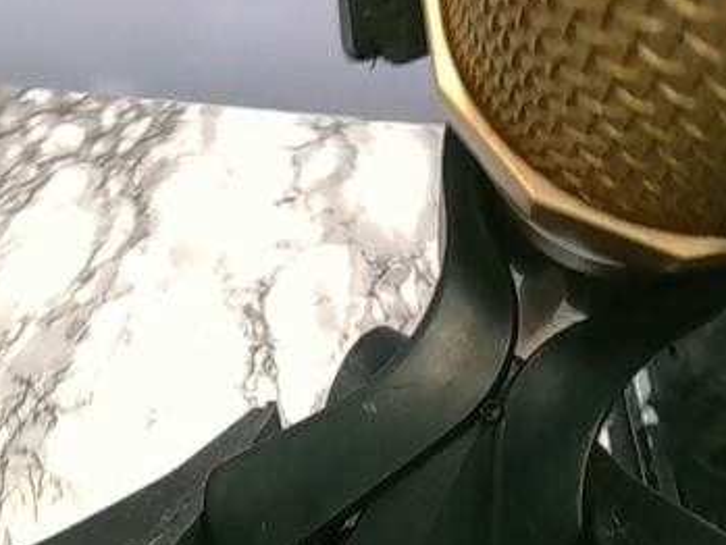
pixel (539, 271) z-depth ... 11.1 cm
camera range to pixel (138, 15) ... 59.0 cm
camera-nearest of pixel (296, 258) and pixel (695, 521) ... pixel (695, 521)
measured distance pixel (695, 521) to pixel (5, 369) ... 43.1 cm
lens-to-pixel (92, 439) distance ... 43.2 cm
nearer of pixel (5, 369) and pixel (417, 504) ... pixel (417, 504)
